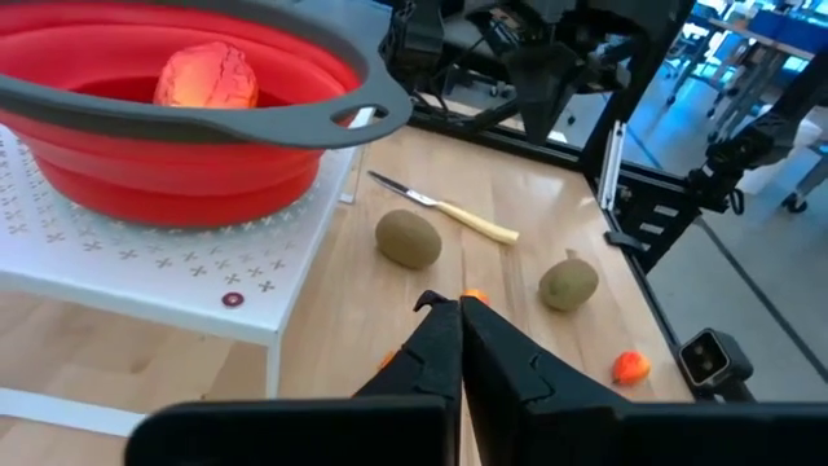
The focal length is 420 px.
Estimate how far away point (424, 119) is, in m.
0.728
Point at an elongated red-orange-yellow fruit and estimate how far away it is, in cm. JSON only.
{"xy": [208, 77], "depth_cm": 22.4}
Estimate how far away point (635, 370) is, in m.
0.383
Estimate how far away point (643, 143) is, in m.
3.381
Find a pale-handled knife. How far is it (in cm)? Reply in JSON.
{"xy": [496, 232], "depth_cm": 51.8}
